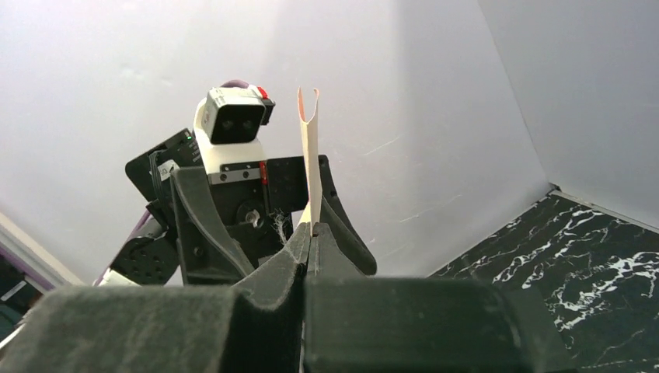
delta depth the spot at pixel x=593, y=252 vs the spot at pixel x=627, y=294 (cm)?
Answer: 9.1
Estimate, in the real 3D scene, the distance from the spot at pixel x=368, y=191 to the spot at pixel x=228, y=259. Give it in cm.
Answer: 57.1
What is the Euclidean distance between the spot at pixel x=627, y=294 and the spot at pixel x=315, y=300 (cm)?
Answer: 71.1
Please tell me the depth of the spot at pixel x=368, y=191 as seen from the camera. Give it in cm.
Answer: 76.7
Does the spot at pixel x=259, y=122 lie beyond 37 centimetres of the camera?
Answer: Nope
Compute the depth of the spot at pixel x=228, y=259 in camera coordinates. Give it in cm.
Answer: 21.9
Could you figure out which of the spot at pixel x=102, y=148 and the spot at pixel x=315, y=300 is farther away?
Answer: spot at pixel x=102, y=148
